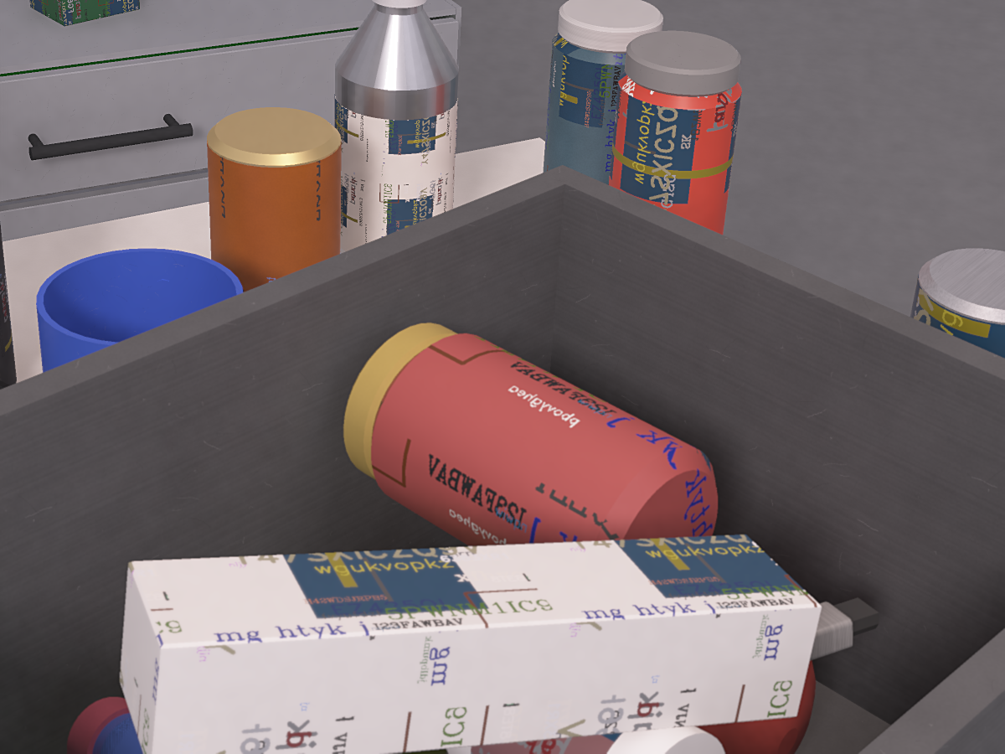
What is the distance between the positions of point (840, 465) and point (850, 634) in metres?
0.084

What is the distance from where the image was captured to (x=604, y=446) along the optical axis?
59.3cm

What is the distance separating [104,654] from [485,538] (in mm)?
145

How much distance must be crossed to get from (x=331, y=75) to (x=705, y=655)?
1.134 metres

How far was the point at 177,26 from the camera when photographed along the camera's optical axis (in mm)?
1522

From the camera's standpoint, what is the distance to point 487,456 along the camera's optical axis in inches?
23.96

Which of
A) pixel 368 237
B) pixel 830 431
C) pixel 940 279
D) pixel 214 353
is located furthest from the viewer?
pixel 368 237

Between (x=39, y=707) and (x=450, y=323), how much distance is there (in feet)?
0.705

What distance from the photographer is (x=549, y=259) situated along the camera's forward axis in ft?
2.412

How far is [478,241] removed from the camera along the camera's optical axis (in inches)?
27.37

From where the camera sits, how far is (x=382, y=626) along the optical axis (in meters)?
0.458

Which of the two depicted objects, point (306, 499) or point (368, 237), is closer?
point (306, 499)

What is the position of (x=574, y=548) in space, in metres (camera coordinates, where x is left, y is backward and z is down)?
(-0.021, -0.518, 0.050)

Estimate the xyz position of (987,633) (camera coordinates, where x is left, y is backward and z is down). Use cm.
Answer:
(-17.9, -64.9, 9.5)

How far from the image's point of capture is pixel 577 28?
3.248 ft

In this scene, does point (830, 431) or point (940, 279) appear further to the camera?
point (940, 279)

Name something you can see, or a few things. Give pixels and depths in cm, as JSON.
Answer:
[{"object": "box", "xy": [460, 645], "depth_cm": 46.6}]

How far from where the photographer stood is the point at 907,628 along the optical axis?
0.676 meters
